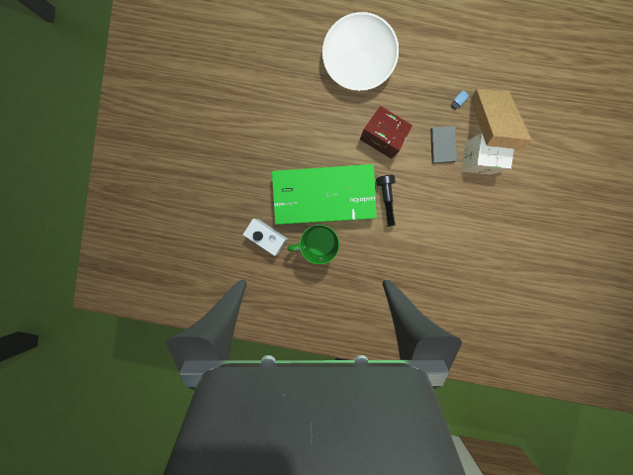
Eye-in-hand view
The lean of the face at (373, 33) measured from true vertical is 53 deg.
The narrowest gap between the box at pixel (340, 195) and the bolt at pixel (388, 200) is 0.8 centimeters.
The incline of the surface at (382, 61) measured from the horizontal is 30 deg.
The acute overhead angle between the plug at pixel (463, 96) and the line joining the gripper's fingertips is 48 deg.
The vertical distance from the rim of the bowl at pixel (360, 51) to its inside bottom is 3.6 centimeters.
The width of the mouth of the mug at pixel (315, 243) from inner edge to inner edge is 7.0 centimeters.
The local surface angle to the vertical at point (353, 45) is 67 deg.
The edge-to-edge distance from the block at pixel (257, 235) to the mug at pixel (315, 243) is 1.4 centimeters.
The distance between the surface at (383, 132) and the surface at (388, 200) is 13.3 centimeters.
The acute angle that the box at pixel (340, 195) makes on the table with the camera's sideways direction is 3 deg.
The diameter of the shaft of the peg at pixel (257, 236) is 2.0 centimeters.
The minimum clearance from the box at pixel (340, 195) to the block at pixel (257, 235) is 1.5 centimeters.
